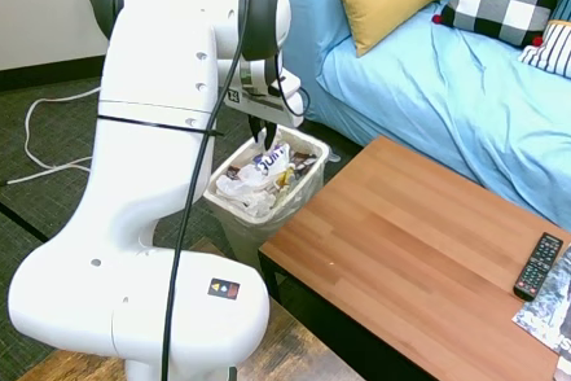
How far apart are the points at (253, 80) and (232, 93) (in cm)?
20.8
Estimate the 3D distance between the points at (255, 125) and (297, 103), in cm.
14.2
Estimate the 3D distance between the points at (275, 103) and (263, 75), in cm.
15.4
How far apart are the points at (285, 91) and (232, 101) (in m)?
0.172
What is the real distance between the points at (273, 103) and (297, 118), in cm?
6.1
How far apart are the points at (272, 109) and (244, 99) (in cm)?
7.8
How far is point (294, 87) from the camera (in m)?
1.086
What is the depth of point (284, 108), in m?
1.101
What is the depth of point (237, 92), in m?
1.153
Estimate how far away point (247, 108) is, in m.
1.159
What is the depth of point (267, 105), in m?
1.124
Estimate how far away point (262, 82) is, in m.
0.972
